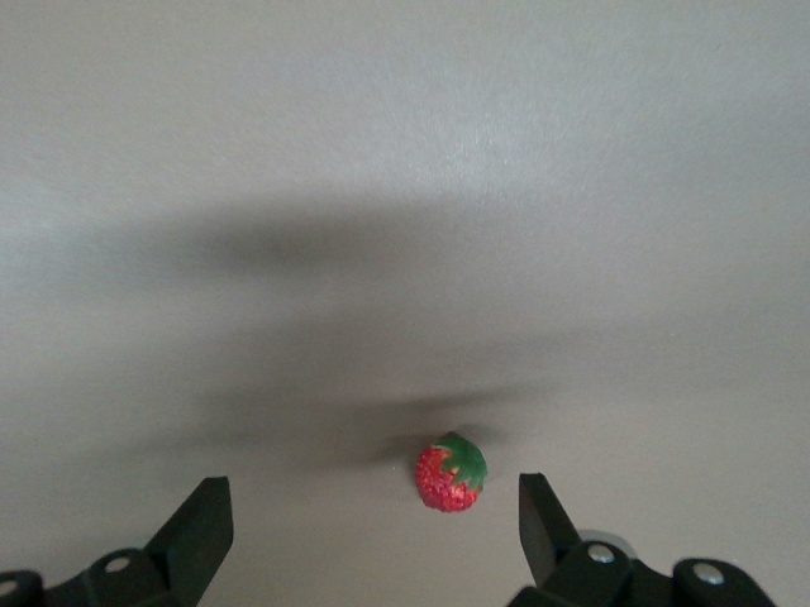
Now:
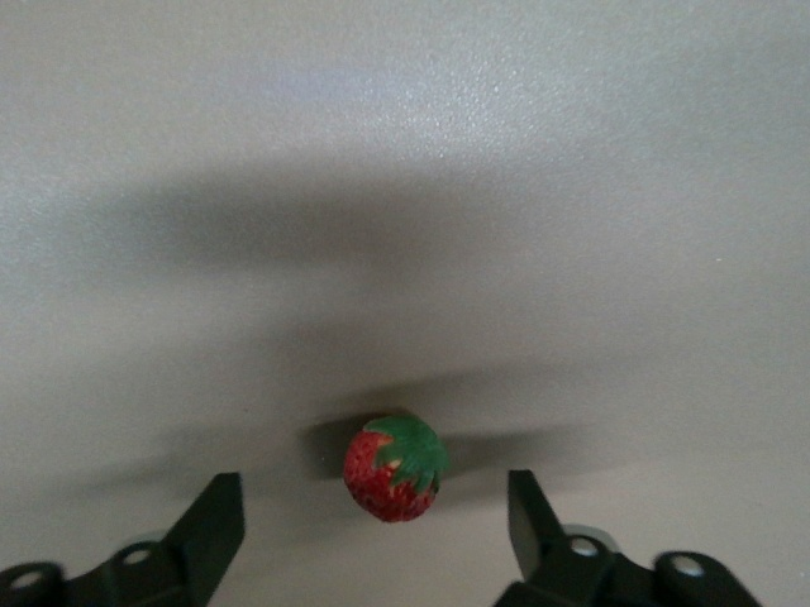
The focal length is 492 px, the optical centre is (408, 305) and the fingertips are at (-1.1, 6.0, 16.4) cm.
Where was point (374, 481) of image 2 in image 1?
[439, 482]
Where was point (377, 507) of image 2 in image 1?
[441, 501]
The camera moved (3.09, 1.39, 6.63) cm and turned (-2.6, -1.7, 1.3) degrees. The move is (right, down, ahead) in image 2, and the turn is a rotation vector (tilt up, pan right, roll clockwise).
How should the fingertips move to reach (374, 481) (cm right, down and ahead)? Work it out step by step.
Same point in image 1: (439, 482)
Lens distortion: small
Without the rotation = (439, 482) rotated by (2.6, 1.7, -1.3) degrees = (457, 457)
Shift in x = 457 - 374 = 83 px
Pixels from centre = 457 - 408 = 49 px
Depth = (focal length * move right - pixels from centre * move ahead) / shift = (492 * 3.09 - 49 * 6.63) / 83 = (1520.28 - 324.87) / 83 = 1195.41 / 83 = 14.4 cm
Right of the camera = (x - centre x) * depth / focal length = (374 - 408) * 14.4 / 492 = -1.0 cm
Down from the camera = (y - centre y) * depth / focal length = (481 - 305) * 14.4 / 492 = 5.2 cm
Offset = (right, down, depth) - fingertips = (-1.0, 5.2, 14.4) - (-1.1, 6.0, 16.4) = (0.1, -0.8, -2.0) cm
Between the fingers? yes
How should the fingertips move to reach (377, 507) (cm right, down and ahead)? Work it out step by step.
Same point in image 1: (441, 501)
Lens distortion: small
Without the rotation = (441, 501) rotated by (2.6, 1.7, -1.3) degrees = (459, 475)
Shift in x = 459 - 377 = 82 px
Pixels from centre = 459 - 408 = 51 px
Depth = (focal length * move right - pixels from centre * move ahead) / shift = (492 * 3.09 - 51 * 6.63) / 82 = (1520.28 - 338.13) / 82 = 1182.15 / 82 = 14.4 cm
Right of the camera = (x - centre x) * depth / focal length = (377 - 408) * 14.4 / 492 = -0.9 cm
Down from the camera = (y - centre y) * depth / focal length = (507 - 305) * 14.4 / 492 = 5.9 cm
Offset = (right, down, depth) - fingertips = (-0.9, 5.9, 14.4) - (-1.1, 6.0, 16.4) = (0.2, -0.1, -2.0) cm
Between the fingers? yes
